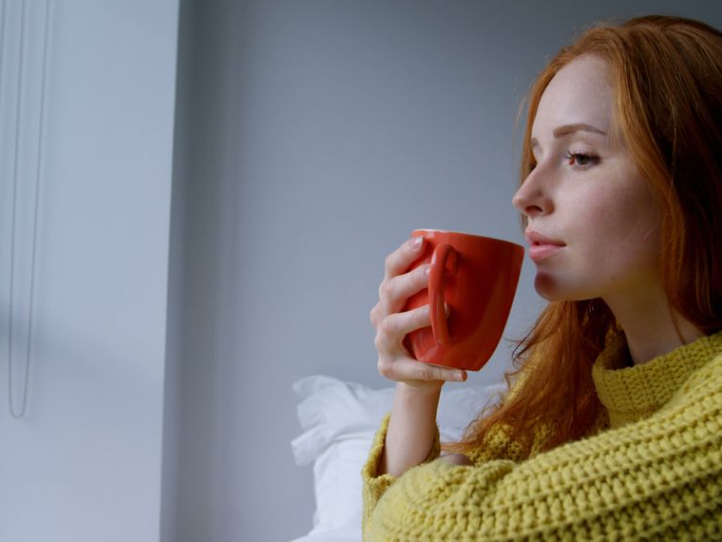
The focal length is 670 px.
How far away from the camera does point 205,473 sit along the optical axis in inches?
75.2

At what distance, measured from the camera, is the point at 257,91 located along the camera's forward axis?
1.89 metres

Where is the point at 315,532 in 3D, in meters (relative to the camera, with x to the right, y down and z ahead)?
(-0.09, 0.51, 1.31)

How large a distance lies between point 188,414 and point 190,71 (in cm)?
94

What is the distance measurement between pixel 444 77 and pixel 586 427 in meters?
1.29

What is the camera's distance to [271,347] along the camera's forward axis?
1.88 metres

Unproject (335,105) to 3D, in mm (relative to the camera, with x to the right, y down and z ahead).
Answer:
(-69, -460, 1881)

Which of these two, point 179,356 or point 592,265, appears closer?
point 592,265

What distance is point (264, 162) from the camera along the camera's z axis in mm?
1884

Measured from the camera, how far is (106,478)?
5.64 feet

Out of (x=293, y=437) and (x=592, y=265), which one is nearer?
(x=592, y=265)

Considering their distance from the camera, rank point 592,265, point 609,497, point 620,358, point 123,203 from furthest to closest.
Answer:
point 123,203 → point 620,358 → point 592,265 → point 609,497

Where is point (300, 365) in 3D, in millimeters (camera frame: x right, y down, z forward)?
(-165, 261, 1876)

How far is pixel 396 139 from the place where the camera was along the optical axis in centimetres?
186

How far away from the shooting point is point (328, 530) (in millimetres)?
1348

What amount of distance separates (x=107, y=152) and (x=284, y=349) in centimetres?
68

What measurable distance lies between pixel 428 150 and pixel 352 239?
32cm

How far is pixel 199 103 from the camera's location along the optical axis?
1.88 meters

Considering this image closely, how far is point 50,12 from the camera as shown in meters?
1.73

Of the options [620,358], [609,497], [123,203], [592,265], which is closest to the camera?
[609,497]

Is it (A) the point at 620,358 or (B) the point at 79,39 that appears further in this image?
(B) the point at 79,39

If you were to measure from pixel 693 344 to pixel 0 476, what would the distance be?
1710 mm

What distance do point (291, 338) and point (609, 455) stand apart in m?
1.49
